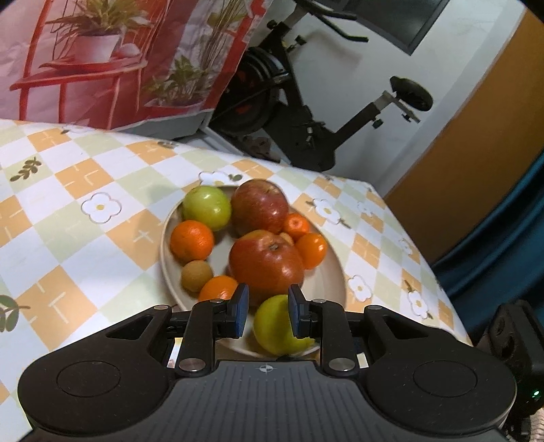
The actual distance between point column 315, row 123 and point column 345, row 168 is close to 54.5 cm.
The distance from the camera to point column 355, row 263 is 34.5 cm.
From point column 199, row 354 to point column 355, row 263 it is 31.5 cm.
